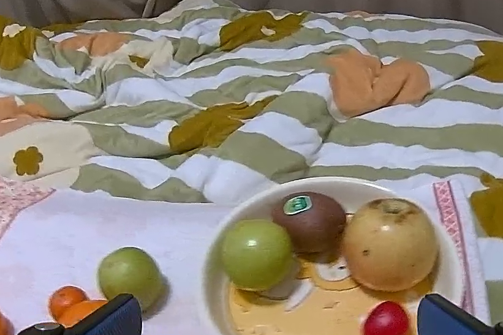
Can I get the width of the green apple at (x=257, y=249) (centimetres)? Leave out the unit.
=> 5.4
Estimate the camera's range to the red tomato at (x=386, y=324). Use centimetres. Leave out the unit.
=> 30.3
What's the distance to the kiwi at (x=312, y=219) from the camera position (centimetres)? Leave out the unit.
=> 36.1
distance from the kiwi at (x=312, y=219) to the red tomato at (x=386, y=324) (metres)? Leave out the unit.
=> 0.103
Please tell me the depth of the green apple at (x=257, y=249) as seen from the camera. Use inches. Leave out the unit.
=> 13.3
